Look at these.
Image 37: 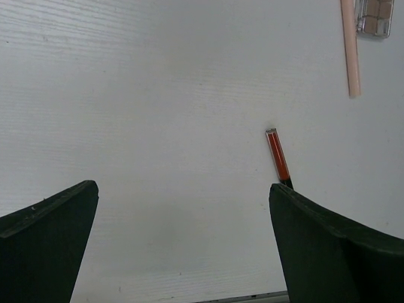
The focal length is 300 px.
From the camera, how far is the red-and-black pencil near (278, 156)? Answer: ~0.361 m.
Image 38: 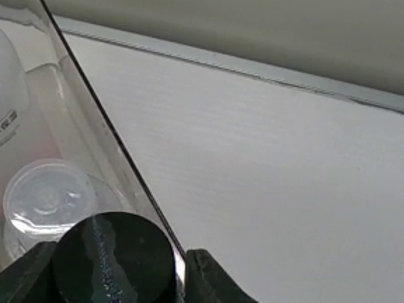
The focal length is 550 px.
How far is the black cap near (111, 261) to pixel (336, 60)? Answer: ~0.235 m.
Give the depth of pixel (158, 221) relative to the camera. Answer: ~0.217 m.
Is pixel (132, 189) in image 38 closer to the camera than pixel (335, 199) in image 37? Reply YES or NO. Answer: YES.
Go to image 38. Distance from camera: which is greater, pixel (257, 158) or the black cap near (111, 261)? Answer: Pixel (257, 158).
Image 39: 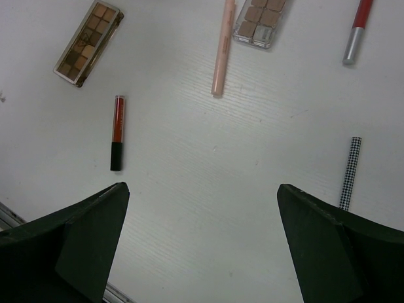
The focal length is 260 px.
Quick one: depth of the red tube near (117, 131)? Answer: ~0.343 m.
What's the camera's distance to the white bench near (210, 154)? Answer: ~0.318 m.
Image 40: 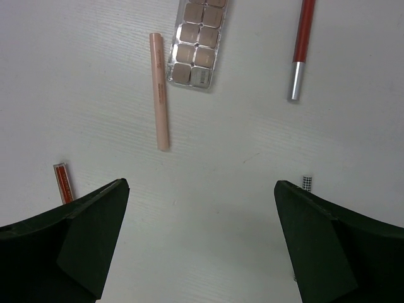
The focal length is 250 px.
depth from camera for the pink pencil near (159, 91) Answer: ~0.279 m.
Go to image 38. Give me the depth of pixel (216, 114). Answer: ~0.308 m.
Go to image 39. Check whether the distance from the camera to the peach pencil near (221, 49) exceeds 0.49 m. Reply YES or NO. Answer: NO.
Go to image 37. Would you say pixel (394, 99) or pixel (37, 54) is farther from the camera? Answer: Pixel (394, 99).
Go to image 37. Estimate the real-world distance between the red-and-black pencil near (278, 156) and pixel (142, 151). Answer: ~0.163 m.
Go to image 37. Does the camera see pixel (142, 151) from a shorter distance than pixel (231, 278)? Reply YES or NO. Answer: YES.
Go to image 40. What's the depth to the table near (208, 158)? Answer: ~0.290 m.
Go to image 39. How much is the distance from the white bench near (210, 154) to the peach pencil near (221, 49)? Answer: ~0.133 m.
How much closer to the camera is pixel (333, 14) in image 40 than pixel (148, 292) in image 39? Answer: 0.055 m.
